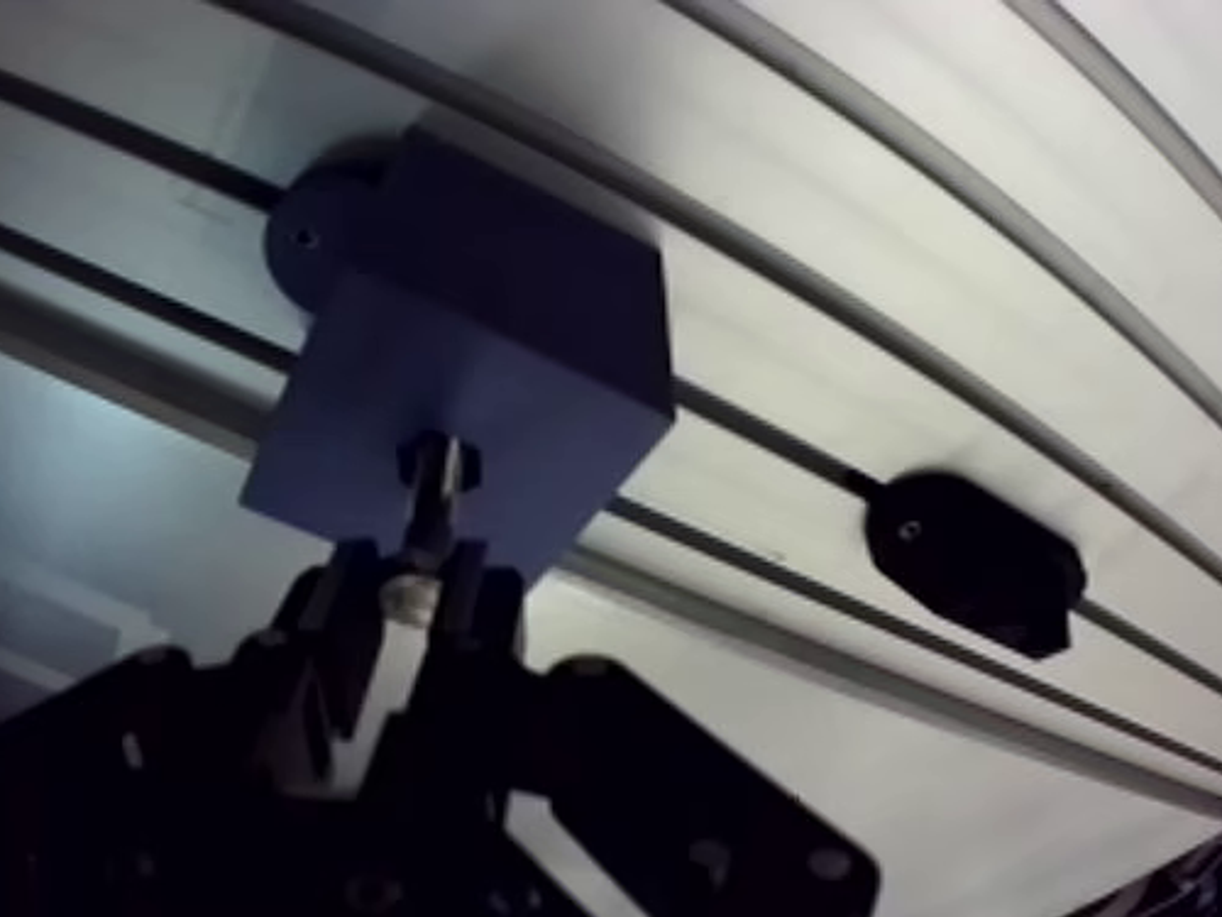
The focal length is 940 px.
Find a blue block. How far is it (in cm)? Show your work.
Position in the image: (480, 294)
Endpoints: (313, 323), (670, 394)
Size in pixels = sqrt((670 - 313)^2 + (394 - 323)^2) = 364 px
Actual size ≈ 7.5 cm
Distance from the camera = focal length * actual size / size in pixels = 940 * 7.5 / 364 = 19.4 cm
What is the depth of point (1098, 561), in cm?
32.3
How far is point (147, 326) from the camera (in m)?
0.26
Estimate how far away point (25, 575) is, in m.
0.33
